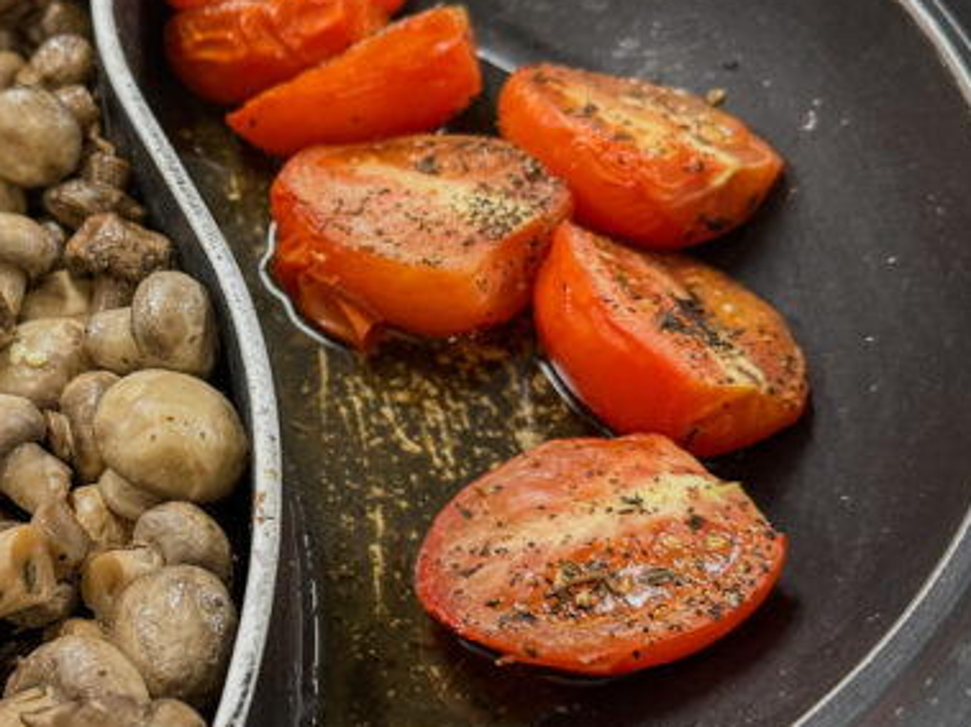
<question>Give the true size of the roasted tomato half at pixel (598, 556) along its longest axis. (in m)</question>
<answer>0.07 m</answer>
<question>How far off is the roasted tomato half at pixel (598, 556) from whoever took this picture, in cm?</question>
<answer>35 cm</answer>
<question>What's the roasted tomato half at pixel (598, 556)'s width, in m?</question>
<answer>0.04 m</answer>
